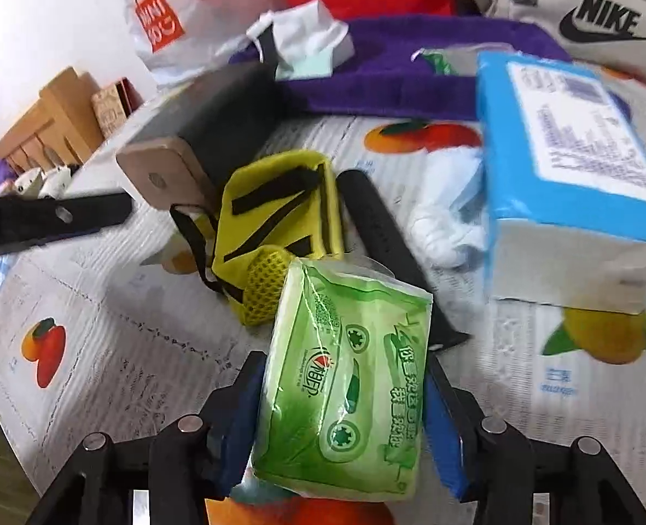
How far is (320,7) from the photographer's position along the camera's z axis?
11.05 inches

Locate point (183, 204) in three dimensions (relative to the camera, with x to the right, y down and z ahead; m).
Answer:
(-0.102, -0.043, 0.230)

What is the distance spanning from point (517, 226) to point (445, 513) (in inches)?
4.19

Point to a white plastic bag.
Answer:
(170, 0)

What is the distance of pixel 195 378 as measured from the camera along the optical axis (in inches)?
6.02

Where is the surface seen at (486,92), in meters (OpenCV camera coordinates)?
(0.083, -0.090, 0.144)

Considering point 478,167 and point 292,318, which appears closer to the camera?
point 292,318

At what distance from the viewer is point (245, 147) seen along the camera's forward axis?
0.241m

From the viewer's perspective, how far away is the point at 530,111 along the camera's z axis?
0.406 ft

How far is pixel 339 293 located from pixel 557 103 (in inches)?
5.61

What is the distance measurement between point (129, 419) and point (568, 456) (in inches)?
7.64

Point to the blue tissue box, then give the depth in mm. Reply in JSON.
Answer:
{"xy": [576, 164], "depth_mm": 100}

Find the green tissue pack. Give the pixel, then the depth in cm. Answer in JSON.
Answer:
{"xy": [344, 388], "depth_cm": 9.5}

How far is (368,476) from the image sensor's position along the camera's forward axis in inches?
3.29

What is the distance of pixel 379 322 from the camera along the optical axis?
10.7cm

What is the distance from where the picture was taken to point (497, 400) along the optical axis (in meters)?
0.112

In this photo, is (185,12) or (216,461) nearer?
(216,461)

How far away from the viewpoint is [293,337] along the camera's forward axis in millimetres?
102

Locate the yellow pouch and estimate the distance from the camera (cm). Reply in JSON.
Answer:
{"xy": [275, 225], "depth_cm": 17.7}

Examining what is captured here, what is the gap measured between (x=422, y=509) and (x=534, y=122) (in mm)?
167

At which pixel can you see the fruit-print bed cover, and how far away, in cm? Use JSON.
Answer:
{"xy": [586, 398], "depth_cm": 9.8}

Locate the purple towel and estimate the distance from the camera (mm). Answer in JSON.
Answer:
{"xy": [390, 76], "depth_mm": 217}
